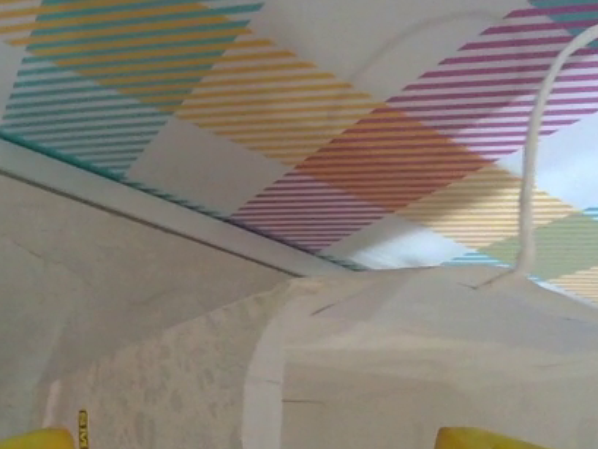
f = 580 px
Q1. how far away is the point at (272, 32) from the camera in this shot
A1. 0.278 m

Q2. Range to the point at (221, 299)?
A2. 0.411 m

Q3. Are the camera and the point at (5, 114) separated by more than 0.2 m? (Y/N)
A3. Y

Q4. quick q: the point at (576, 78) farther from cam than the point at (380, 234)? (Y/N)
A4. N

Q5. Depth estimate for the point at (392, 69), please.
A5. 0.295 m

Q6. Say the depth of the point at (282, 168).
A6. 0.385 m

